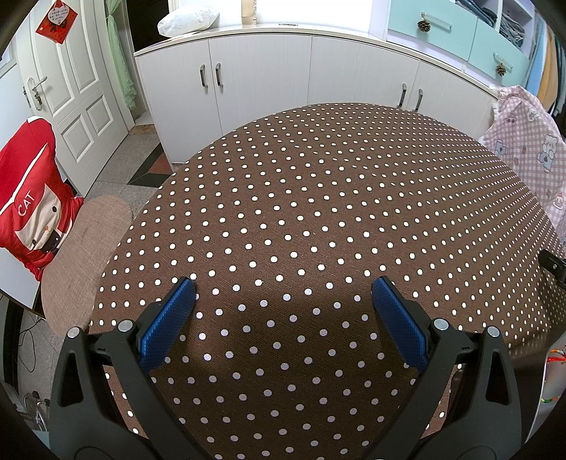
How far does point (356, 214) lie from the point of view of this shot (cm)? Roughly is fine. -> It's roughly 14 cm from the lens.
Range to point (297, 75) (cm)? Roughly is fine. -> Around 65 cm.
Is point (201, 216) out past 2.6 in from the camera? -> Yep
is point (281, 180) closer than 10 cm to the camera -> Nope
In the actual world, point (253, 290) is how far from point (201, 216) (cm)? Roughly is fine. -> Roughly 6 cm in a straight line.
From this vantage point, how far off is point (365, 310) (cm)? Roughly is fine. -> Close to 10 cm.
